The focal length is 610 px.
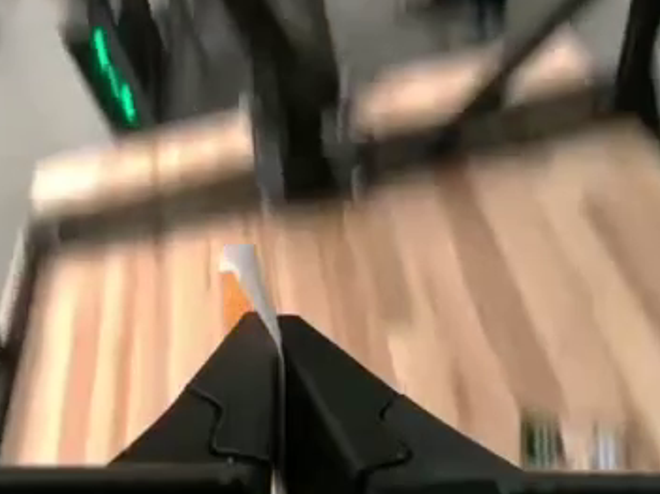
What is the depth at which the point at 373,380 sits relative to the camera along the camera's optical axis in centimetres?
8.0

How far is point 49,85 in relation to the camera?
2.784 m

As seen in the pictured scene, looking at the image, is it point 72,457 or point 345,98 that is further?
point 345,98

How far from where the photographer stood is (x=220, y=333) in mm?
641

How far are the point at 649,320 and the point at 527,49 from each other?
0.946 feet

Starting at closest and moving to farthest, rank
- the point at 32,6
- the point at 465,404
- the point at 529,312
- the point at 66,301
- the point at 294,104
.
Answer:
the point at 465,404
the point at 529,312
the point at 294,104
the point at 66,301
the point at 32,6

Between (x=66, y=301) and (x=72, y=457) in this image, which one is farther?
(x=66, y=301)

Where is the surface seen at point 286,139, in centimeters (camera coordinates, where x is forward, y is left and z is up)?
(69.0, 5.1, 12.1)

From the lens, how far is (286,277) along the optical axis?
0.676 meters

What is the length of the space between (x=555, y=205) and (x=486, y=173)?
84 mm

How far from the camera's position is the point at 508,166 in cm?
72.5

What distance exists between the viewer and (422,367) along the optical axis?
0.581 m

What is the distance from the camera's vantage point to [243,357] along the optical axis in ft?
0.282

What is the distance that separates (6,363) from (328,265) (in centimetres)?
38.2

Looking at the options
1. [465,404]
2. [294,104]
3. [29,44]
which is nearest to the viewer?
[465,404]

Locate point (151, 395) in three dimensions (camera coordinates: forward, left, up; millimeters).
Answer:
(604, 183, -152)

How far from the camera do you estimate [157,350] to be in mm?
639

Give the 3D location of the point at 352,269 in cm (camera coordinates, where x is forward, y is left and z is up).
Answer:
(66.7, -2.1, -2.4)

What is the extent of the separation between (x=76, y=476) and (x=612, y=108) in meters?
0.783

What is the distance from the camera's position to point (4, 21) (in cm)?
337.6

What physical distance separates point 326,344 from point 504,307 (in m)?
0.542

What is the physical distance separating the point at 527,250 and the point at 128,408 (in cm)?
43.2

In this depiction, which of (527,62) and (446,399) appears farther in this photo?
(527,62)
